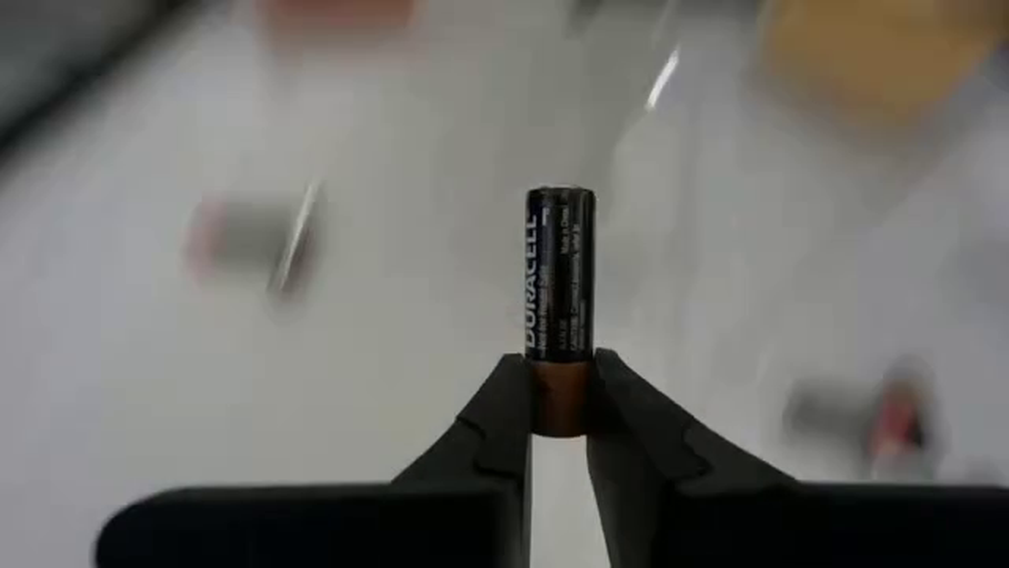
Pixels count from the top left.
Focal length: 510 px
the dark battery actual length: 0.03 m
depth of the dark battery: 0.10 m
